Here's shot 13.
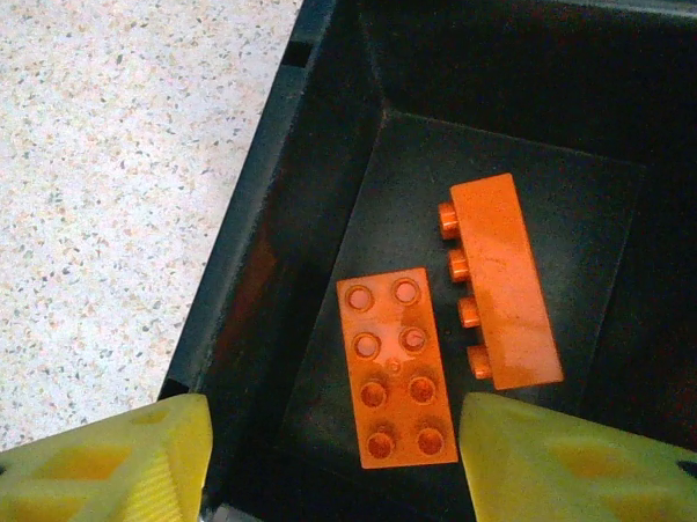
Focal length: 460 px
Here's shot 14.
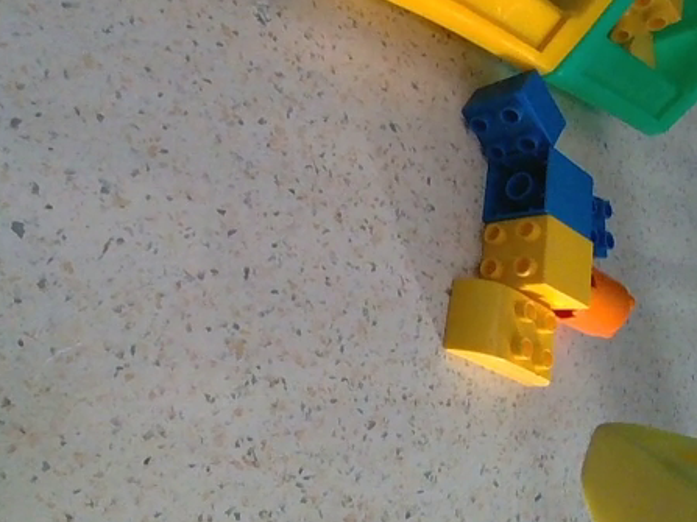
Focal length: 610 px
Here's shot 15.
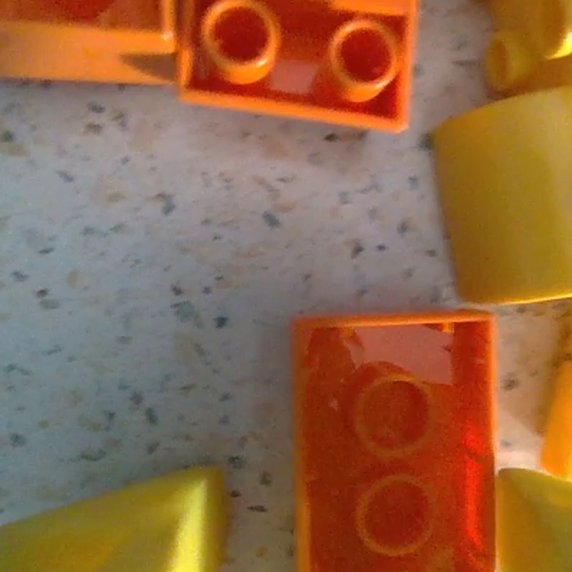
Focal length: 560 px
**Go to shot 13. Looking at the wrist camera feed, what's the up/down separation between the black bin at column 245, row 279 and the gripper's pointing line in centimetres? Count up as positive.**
1.6

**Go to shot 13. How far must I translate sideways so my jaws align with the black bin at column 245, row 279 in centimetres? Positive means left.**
2.2

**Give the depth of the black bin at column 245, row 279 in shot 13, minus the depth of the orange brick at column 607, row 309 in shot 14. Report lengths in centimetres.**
-17.2

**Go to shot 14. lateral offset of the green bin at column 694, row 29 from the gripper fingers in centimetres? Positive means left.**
-22.5

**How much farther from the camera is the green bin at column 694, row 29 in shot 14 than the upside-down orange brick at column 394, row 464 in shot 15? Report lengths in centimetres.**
24.0

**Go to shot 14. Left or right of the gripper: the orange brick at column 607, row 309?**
right

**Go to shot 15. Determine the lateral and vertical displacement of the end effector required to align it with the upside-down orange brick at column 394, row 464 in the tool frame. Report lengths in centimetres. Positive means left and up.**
(-0.6, 0.8)

